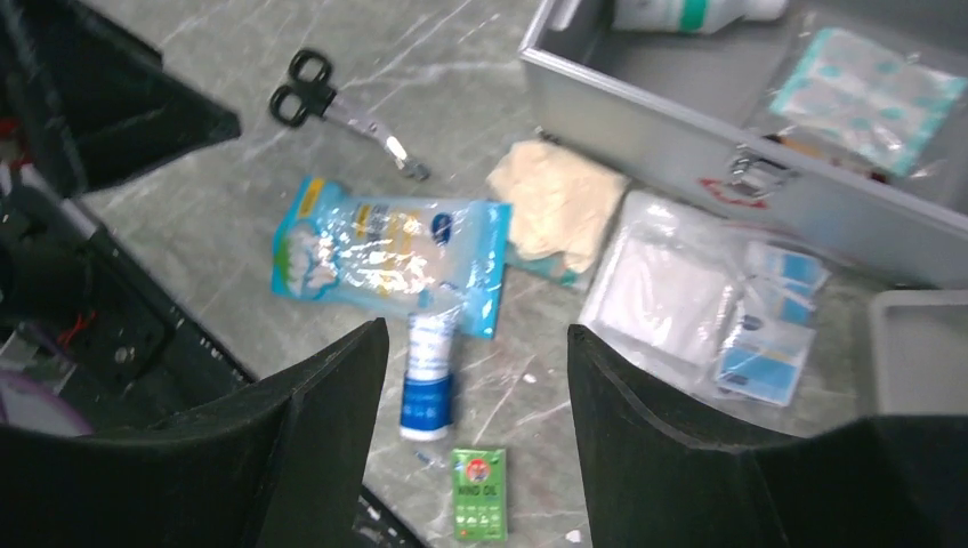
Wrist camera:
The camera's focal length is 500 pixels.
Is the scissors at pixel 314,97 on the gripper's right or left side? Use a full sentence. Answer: The scissors at pixel 314,97 lies to the gripper's left.
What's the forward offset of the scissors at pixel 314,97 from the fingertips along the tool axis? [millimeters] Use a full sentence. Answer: Only counting the approach direction, the scissors at pixel 314,97 is forward of the fingertip plane by 266 mm.
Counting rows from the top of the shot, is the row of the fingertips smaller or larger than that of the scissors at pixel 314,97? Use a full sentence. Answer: The row number is larger for the fingertips.
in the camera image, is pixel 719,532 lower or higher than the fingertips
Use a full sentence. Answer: In the camera image, pixel 719,532 appears lower than the fingertips.
